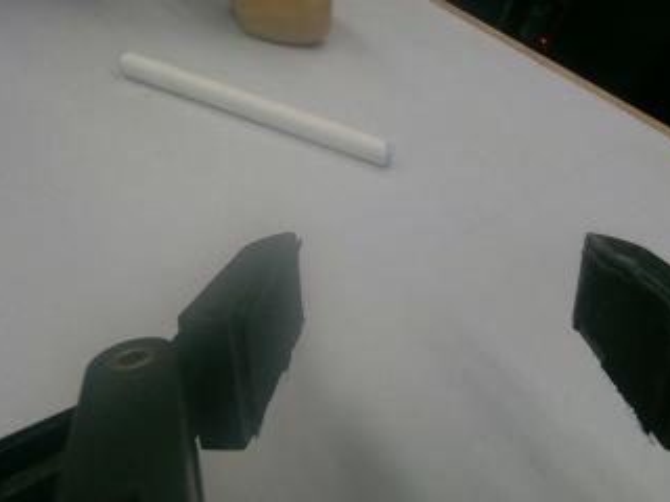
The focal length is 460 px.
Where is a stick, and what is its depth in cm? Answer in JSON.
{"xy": [252, 107], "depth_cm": 22.9}
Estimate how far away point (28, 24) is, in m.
0.24
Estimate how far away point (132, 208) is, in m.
0.17
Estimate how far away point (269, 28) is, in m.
0.29
